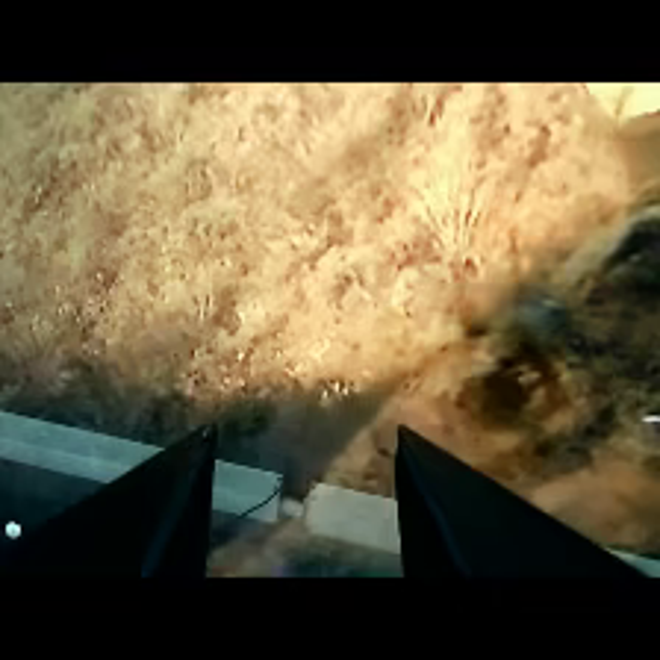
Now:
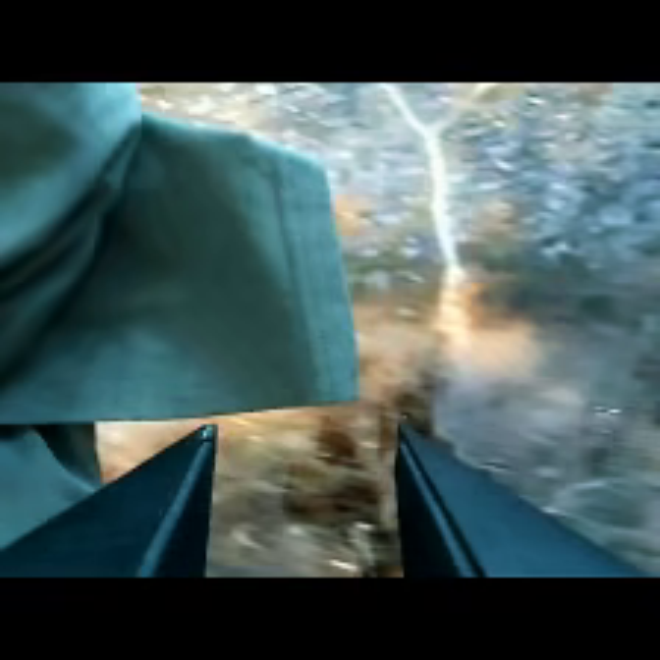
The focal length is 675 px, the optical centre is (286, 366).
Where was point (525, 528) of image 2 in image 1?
on the gripper
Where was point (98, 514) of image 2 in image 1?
on the gripper
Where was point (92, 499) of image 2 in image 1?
on the gripper
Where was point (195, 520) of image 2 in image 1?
on the gripper
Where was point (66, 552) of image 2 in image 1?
on the gripper
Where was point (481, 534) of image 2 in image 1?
on the gripper
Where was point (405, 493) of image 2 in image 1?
on the gripper
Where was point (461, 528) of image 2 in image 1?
on the gripper
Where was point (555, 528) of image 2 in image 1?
on the gripper
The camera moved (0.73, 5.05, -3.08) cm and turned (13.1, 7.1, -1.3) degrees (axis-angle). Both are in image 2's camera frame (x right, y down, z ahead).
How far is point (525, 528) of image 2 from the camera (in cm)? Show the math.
In image 1: it moves with the camera, so can't triangulate
Estimated depth ≈ 11.2 cm
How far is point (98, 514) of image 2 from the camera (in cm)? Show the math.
In image 1: it moves with the camera, so can't triangulate
Estimated depth ≈ 11.6 cm
